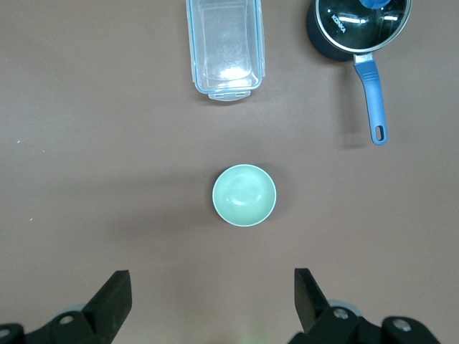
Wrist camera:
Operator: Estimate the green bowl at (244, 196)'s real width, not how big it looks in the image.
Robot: 13.9 centimeters
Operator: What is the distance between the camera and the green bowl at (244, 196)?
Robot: 62.9 centimeters
